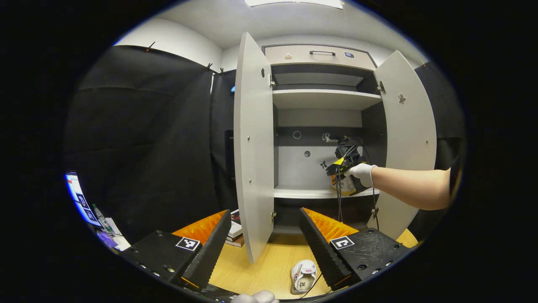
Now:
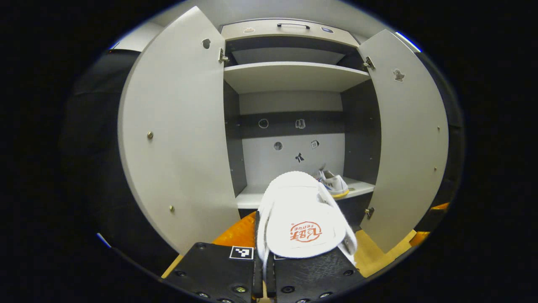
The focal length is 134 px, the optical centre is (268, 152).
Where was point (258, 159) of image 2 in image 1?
[291, 163]
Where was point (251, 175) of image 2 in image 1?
[282, 175]
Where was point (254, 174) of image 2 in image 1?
[286, 174]
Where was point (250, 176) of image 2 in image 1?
[282, 176]
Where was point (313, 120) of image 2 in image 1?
[337, 134]
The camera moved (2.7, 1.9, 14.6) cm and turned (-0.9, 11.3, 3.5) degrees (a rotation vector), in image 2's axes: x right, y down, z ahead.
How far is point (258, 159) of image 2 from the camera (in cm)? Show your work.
Same point in image 1: (291, 163)
Lens distortion: small
Without the rotation = (291, 163) rotated by (0.9, -11.3, -3.5) degrees = (265, 160)
Parallax in x = 265 - 258 = 7 px, too small to triangulate
Depth ≈ 59.5 cm
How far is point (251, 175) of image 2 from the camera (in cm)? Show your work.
Same point in image 1: (282, 175)
Lens distortion: small
Without the rotation = (282, 175) rotated by (0.9, -11.3, -3.5) degrees = (257, 173)
Parallax in x = 257 - 251 = 6 px, too small to triangulate
Depth ≈ 60.7 cm
